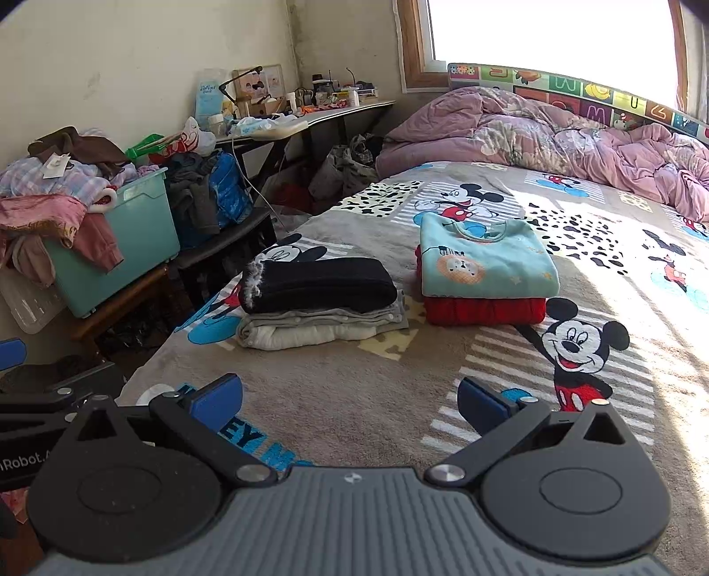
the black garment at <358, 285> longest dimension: 229 mm.
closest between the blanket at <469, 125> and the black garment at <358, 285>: The black garment.
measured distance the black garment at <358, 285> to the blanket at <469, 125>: 1175 mm.
